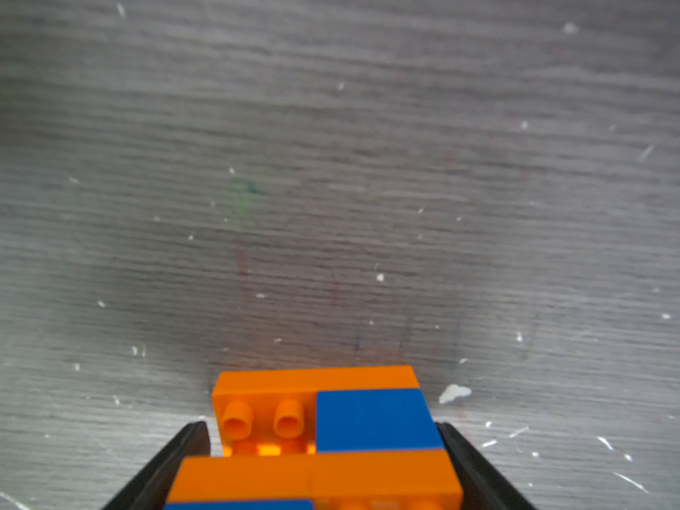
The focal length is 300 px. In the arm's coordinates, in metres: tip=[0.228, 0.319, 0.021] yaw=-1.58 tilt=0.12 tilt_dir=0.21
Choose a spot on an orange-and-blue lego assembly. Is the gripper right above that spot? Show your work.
Orange-and-blue lego assembly: at (335, 459)
Going straight down, the gripper lands at: (330, 414)
Error right in the picture ≈ 0.002 m
Error up in the picture ≈ 0.016 m, ignoring height (the point only appears below the landing spot because of the viewpoint)
Picture right, in the arm's axes = (cos(yaw), sin(yaw)) = (cos(-1.58), sin(-1.58)) = (-0.009, -1.000)
Picture up, in the arm's axes = (-sin(yaw), cos(yaw)) = (1.000, -0.009)
Move = error right * picture right + error up * picture up = 0.002 * (-0.009, -1.000) + 0.016 * (1.000, -0.009) = (0.016, -0.002) m
Target = tip + move = (0.228, 0.319) + (0.016, -0.002) = (0.244, 0.317) m
Length of the move = sqrt(0.016^2 + (-0.002)^2) = 0.016 m
Lined up (within 0.02 m)? 0.016 < 0.02, so yes
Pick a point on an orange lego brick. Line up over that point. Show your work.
Orange lego brick: at (379, 489)
Going straight down, the gripper lands at: (330, 414)
Error right in the picture ≈ 0.012 m
Error up in the picture ≈ 0.016 m, ignoring height (the point only appears below the landing spot because of the viewpoint)
Picture right, in the arm's axes = (cos(yaw), sin(yaw)) = (cos(-1.58), sin(-1.58)) = (-0.009, -1.000)
Picture up, in the arm's axes = (-sin(yaw), cos(yaw)) = (1.000, -0.009)
Move = error right * picture right + error up * picture up = 0.012 * (-0.009, -1.000) + 0.016 * (1.000, -0.009) = (0.016, -0.012) m
Target = tip + move = (0.228, 0.319) + (0.016, -0.012) = (0.244, 0.307) m
Length of the move = sqrt(0.016^2 + (-0.012)^2) = 0.02000 m
Lined up already (within 0.02 m)? 0.02000 >= 0.02, so no
